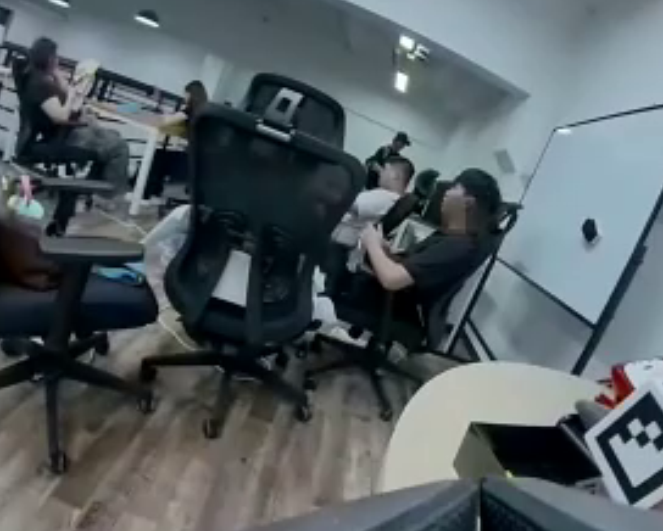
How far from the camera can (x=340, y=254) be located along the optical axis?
144.8cm

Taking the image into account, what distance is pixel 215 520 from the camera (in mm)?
943

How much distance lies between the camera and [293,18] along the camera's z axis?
4.493 m

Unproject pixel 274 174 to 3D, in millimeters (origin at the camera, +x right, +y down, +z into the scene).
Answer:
(-166, -255, 1075)

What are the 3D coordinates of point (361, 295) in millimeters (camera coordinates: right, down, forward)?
(120, 124, 1517)

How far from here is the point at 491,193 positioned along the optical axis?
1.397m

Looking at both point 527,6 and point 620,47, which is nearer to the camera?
point 620,47

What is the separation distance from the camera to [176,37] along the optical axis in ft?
15.385

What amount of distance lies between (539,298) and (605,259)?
0.902 m

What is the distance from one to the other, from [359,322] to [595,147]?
1320 millimetres

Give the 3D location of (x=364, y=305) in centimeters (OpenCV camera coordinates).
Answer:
(13.0, 16.5, 152.6)

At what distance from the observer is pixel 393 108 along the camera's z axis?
15.259 ft

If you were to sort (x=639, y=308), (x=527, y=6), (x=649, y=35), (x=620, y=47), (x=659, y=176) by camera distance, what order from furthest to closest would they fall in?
1. (x=527, y=6)
2. (x=620, y=47)
3. (x=649, y=35)
4. (x=639, y=308)
5. (x=659, y=176)

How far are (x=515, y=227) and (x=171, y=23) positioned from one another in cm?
520.2

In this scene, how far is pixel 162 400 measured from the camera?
4.405 ft

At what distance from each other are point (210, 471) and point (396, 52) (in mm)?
4788

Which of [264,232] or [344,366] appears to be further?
[344,366]

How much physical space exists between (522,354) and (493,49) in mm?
2303

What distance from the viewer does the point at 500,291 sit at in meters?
2.394

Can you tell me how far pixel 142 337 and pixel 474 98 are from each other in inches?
166.79

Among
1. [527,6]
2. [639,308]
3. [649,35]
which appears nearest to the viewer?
[639,308]

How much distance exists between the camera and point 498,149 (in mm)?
2717
